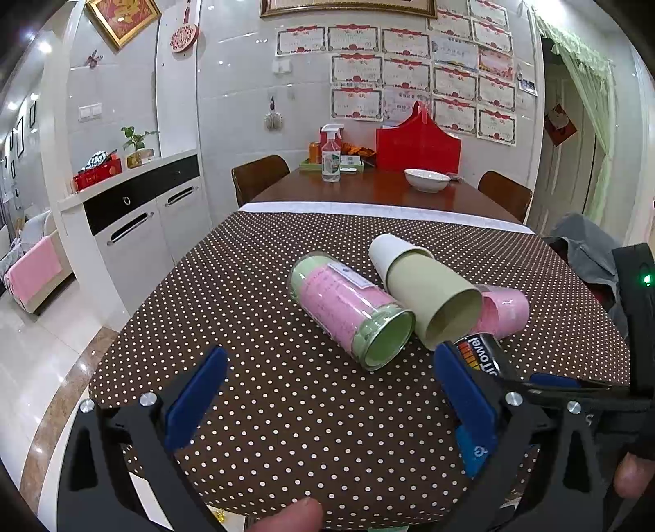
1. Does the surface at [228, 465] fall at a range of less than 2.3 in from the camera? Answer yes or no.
No
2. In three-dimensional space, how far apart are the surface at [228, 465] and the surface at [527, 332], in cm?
35.8
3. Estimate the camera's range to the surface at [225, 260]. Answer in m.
0.384
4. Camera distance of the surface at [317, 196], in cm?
67.1
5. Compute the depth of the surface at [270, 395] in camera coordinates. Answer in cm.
20.1
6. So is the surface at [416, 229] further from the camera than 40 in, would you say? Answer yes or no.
No
